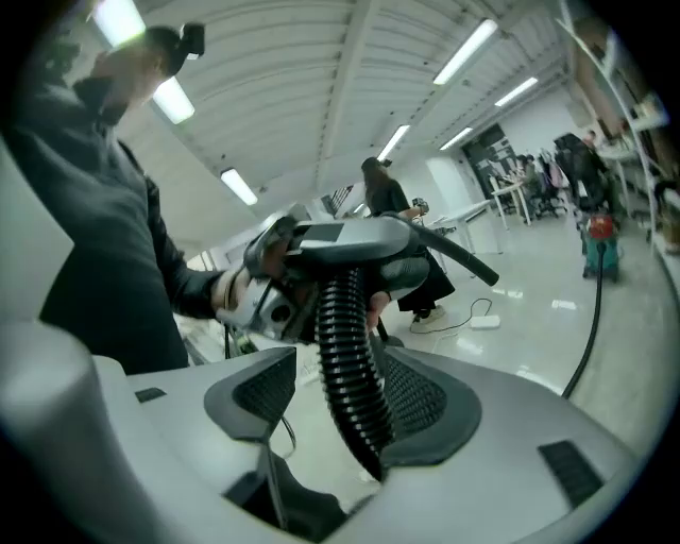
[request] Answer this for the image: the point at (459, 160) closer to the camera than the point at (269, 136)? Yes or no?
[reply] no
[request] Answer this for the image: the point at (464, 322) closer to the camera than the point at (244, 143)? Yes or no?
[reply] yes
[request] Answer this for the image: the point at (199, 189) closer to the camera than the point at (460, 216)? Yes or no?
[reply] no
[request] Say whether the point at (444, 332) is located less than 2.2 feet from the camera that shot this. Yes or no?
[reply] no
